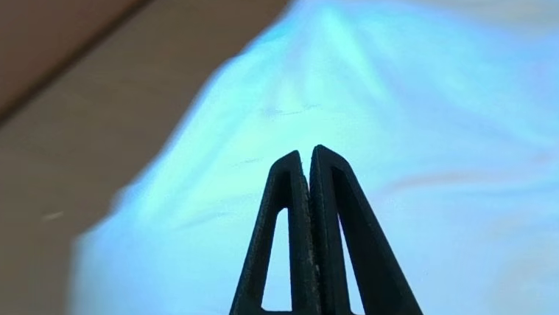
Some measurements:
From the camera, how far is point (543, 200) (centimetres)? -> 52.6 centimetres.
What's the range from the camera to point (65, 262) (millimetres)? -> 1040 millimetres.
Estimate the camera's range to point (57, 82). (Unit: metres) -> 1.392 metres.
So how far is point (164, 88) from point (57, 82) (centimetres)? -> 30.9 centimetres.
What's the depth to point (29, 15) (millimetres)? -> 1274 millimetres.
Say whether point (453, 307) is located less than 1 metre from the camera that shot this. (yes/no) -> Yes.
